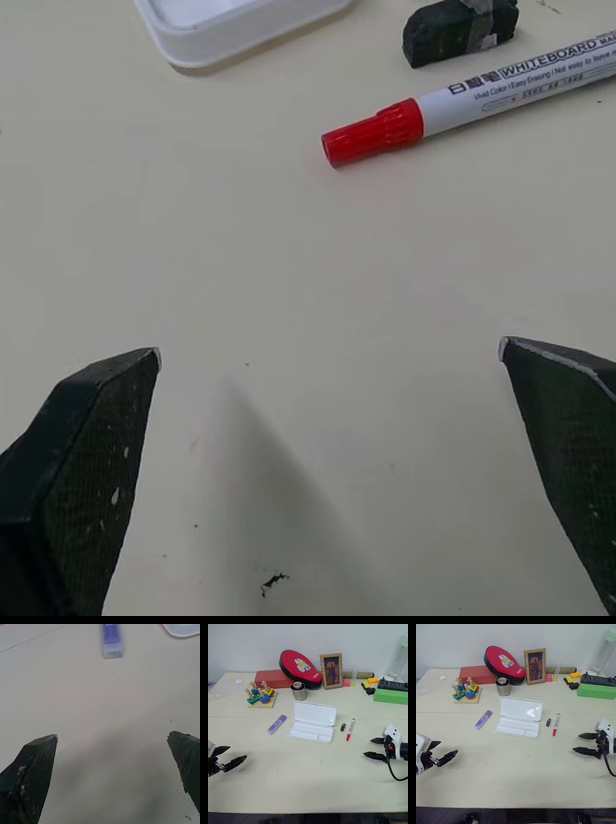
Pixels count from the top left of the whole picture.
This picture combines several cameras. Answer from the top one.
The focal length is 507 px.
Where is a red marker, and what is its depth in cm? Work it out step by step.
Location: (507, 85)
Edge pixels: (507, 67), (520, 106)
Apparent size = √((520 − 507)² + (106 − 67)²) = 41 px
Physical size ≈ 1.3 cm
Distance = focal length × physical size / apparent size = 507 × 1.3 / 41 = 16.1 cm
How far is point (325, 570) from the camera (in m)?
0.11
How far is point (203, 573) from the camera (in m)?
0.11
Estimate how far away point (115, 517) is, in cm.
7.6
